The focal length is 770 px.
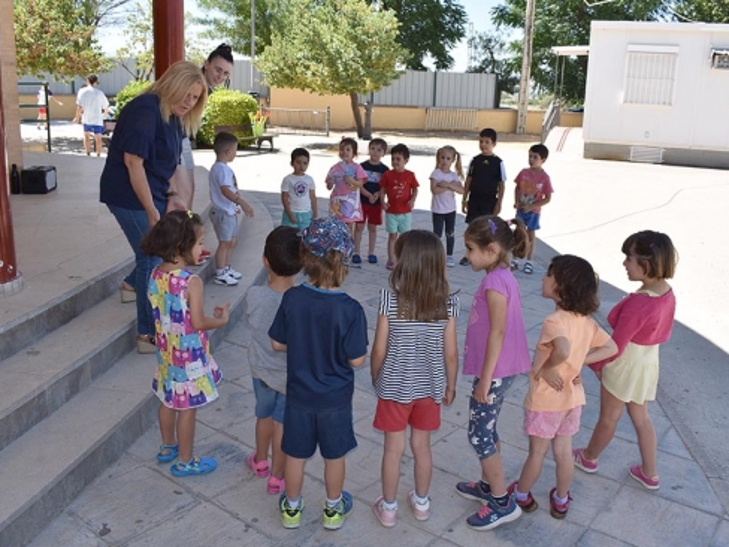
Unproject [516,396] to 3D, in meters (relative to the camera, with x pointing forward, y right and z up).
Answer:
(4.66, 0.92, -0.75)

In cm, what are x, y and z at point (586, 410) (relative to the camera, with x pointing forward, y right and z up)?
(451, 131, -81)

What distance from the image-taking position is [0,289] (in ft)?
14.4

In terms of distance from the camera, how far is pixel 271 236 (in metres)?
3.13

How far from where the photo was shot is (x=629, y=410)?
3548 millimetres

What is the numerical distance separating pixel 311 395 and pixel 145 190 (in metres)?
1.67

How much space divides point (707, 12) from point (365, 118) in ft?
59.2

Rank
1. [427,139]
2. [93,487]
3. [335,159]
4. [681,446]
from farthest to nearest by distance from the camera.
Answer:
1. [427,139]
2. [335,159]
3. [681,446]
4. [93,487]

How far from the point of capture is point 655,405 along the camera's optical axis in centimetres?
470

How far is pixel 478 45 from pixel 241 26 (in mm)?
12156

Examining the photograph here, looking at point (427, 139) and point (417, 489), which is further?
point (427, 139)

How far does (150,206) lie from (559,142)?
19.5 metres

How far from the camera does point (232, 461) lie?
374cm

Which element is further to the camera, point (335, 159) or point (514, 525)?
point (335, 159)

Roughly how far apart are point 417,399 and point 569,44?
3160 cm

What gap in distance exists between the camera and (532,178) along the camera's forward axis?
7.37m

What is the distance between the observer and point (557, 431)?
3.27 metres

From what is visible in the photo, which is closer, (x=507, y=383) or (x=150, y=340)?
(x=507, y=383)

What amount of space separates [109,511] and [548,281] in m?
2.06

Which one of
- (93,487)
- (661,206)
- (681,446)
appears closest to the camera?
(93,487)

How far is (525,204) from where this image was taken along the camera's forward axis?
7.40 m

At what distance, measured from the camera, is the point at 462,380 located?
16.0 ft

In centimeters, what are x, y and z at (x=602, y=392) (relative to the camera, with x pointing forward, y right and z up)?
(363, 113, -56)
